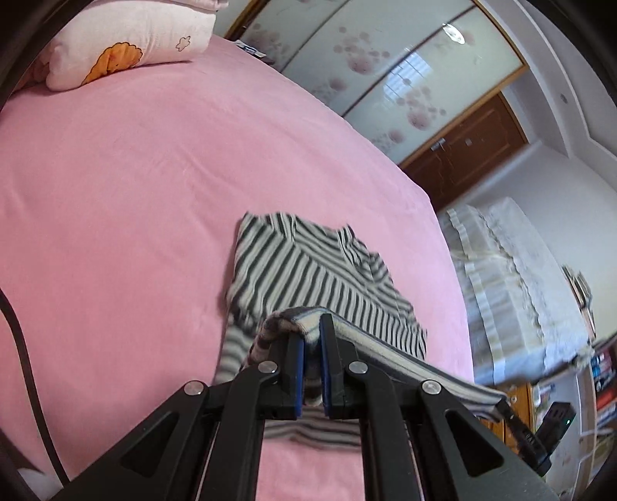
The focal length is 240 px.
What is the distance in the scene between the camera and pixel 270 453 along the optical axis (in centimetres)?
20.9

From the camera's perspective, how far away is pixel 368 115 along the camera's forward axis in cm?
179.8

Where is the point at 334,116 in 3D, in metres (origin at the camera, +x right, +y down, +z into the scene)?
(0.178, -0.905, 1.285)

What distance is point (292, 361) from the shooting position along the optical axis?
0.254 feet

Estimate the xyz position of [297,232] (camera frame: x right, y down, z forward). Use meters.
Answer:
(-0.017, -0.052, 0.438)

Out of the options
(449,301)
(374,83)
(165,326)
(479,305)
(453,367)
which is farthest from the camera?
(374,83)

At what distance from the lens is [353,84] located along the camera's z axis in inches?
63.94

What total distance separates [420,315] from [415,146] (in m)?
1.939

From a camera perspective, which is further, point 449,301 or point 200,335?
point 449,301

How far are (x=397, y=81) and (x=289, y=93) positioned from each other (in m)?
1.183

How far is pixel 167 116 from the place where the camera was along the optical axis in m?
0.399

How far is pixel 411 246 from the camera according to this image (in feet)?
2.611

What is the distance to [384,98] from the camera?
1.649 m

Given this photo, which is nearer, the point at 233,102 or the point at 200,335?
the point at 200,335

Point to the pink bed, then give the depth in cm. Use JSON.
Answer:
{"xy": [116, 193], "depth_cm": 25.4}

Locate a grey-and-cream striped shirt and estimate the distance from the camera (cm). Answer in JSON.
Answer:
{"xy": [309, 278], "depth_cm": 39.4}

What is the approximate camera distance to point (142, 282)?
0.233 m

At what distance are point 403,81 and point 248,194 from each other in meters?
2.004

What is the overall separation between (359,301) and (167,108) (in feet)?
2.048
